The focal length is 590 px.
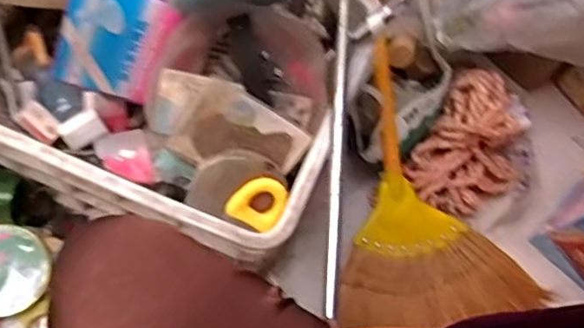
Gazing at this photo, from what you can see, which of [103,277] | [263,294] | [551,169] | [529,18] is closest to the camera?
[103,277]

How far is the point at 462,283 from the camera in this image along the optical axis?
915mm

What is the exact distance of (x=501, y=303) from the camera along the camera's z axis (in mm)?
920

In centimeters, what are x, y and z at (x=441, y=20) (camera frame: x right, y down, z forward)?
(21.2, -20.5, 91.9)

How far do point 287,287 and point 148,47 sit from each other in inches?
16.53

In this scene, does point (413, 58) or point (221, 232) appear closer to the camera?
point (221, 232)

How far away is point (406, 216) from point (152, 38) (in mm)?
447

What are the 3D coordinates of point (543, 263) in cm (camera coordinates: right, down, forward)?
(38.8, 15.9, 96.4)

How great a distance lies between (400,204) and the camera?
900 mm

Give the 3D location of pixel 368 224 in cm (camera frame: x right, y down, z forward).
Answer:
(11.1, 9.3, 90.0)

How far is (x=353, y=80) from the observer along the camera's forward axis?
0.773m

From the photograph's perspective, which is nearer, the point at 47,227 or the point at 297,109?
the point at 297,109

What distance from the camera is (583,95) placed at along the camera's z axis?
3.498 ft

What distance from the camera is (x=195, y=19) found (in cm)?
69.6

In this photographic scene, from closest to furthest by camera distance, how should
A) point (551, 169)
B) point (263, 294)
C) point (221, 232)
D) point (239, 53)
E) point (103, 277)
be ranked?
point (103, 277) → point (263, 294) → point (221, 232) → point (239, 53) → point (551, 169)

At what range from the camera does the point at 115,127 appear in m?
0.853

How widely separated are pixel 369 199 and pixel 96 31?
1.588 feet

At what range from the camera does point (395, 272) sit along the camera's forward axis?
35.29 inches

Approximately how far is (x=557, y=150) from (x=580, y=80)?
121 millimetres

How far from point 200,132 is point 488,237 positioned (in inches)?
20.05

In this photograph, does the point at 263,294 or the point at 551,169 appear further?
the point at 551,169

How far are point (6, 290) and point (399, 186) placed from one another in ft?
1.960

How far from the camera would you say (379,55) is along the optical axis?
2.953ft
